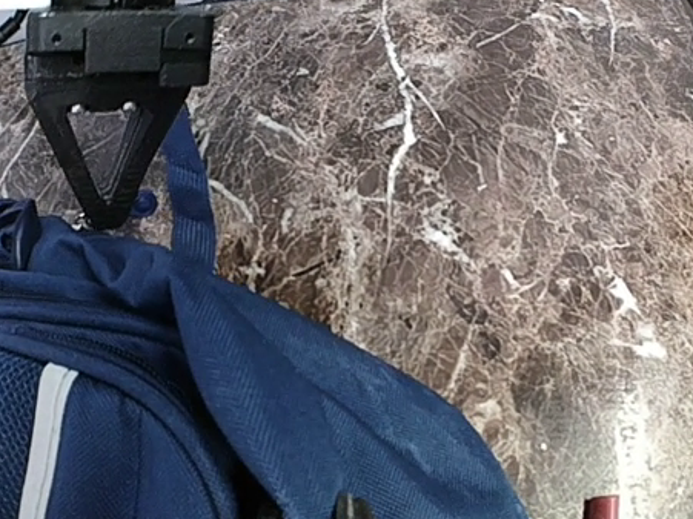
(1) How distant is the point at (13, 490) from the point at (586, 60), in centimetres?
Solution: approximately 35.4cm
(2) Please identify which of the point at (72, 361) and the point at (135, 228) is nearest the camera.
Solution: the point at (72, 361)
(3) camera to the point at (586, 60) distance pls
I need it in centimetres.
Solution: approximately 29.7cm
(4) Depth estimate for the point at (656, 272), please. I need it in centimetres.
Solution: approximately 22.2cm
